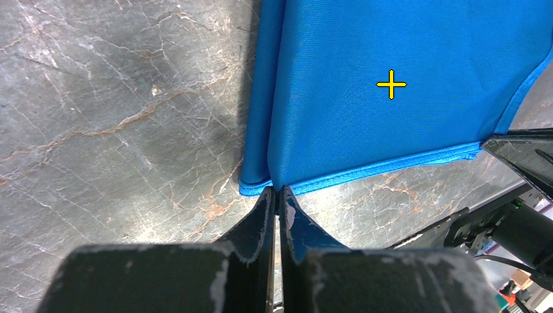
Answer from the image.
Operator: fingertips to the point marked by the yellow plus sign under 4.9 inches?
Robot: yep
